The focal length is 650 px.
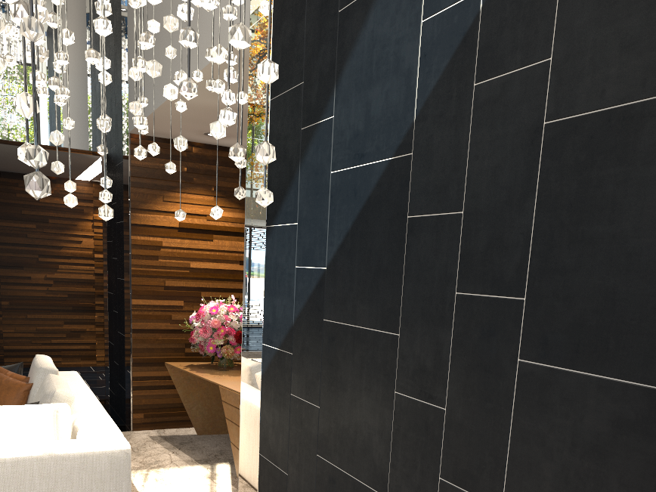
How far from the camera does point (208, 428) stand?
626 centimetres

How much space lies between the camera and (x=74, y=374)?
5512mm

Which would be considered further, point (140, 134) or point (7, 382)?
point (7, 382)

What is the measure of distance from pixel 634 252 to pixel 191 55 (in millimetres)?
3627

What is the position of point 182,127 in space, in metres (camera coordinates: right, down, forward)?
(-1.23, -0.97, 5.97)

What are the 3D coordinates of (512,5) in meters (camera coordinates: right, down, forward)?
(0.45, -0.57, 1.78)

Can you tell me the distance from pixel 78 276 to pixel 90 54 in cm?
912

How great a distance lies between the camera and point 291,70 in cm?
301

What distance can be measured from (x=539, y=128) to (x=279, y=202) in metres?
1.60

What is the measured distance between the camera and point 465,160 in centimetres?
188

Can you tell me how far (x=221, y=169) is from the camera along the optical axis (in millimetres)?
6743

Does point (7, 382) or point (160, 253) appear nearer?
point (7, 382)

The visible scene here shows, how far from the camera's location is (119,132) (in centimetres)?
679

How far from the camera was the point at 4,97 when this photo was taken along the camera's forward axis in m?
7.18

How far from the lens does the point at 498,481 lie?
161 cm

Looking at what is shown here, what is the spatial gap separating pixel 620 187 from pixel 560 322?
312mm

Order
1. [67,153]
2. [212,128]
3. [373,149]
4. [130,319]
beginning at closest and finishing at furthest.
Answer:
[212,128], [373,149], [130,319], [67,153]

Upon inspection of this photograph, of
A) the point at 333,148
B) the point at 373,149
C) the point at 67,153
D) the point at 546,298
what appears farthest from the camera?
the point at 67,153

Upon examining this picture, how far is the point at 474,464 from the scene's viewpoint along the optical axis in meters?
1.70

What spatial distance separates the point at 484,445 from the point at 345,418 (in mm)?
800

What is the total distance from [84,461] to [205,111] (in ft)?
9.62

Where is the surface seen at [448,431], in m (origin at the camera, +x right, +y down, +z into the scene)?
(0.35, 0.53, 1.82)

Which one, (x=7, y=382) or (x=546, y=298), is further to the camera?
(x=7, y=382)
